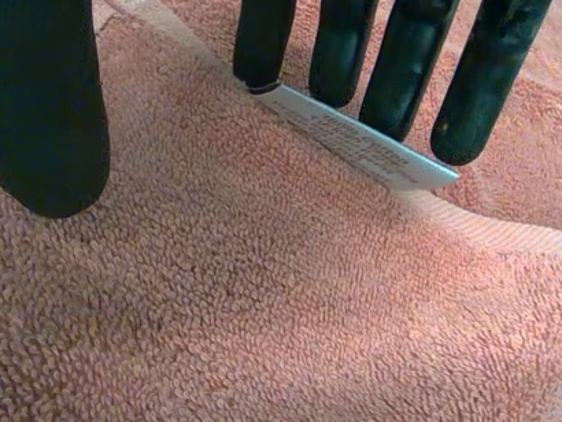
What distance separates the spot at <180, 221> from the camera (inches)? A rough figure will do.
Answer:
The camera is 6 in from the spot at <180, 221>.
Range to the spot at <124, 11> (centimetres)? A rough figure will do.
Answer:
Around 16 cm.
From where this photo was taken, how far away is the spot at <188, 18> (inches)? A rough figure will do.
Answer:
That's 7 in.
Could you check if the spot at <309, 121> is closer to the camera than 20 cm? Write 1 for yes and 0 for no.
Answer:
1
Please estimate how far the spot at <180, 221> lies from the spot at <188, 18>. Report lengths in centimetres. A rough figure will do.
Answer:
Estimated: 7 cm.
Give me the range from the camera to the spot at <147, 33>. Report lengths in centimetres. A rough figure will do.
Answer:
Depth: 16 cm.
